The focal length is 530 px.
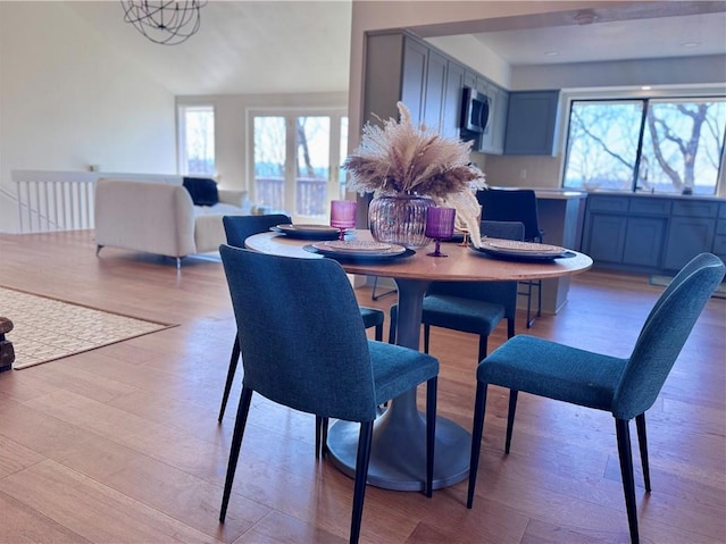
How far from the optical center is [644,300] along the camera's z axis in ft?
15.1

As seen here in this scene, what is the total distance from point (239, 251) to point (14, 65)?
742 cm

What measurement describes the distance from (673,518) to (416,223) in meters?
1.20

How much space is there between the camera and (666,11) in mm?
3477

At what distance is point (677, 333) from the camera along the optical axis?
1.32m

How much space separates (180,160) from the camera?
31.1 ft

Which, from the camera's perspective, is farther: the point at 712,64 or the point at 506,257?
the point at 712,64

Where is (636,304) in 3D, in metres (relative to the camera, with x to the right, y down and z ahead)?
(2.29, 0.28, 4.41)

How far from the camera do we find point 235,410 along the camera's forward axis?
2181 millimetres

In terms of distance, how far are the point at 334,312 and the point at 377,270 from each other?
0.22 metres

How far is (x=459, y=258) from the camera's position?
1.63 metres

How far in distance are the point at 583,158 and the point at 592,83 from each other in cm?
93

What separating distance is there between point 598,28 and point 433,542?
16.4 feet

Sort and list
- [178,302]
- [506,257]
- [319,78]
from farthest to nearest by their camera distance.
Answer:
[319,78] > [178,302] > [506,257]

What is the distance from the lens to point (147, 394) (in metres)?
2.30

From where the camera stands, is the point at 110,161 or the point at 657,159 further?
the point at 110,161

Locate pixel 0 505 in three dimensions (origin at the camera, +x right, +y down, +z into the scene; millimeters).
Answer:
(-1050, 678, 1525)

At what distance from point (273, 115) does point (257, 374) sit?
25.9ft

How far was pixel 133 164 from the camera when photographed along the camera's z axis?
864 centimetres

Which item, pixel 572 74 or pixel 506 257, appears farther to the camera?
pixel 572 74

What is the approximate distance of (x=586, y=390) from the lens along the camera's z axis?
4.70 feet

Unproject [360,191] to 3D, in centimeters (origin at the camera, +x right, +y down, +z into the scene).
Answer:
(-1, -28, 184)

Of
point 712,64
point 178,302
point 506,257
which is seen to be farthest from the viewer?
point 712,64
